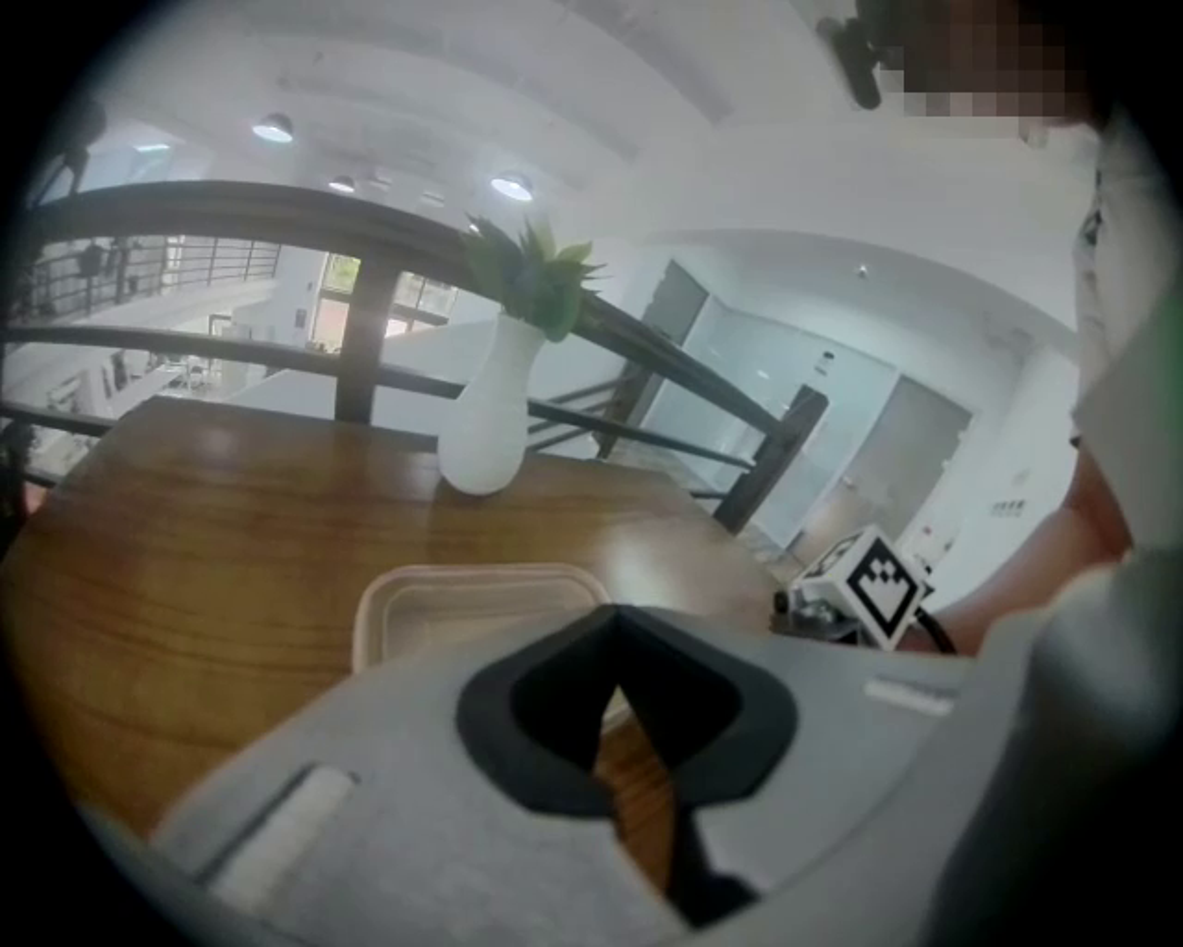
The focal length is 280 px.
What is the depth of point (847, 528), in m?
2.447
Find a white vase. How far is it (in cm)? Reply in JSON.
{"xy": [483, 439], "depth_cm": 28.0}
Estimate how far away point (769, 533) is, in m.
3.045
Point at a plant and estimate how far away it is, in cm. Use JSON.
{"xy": [536, 282], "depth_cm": 22.1}
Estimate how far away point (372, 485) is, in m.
0.245
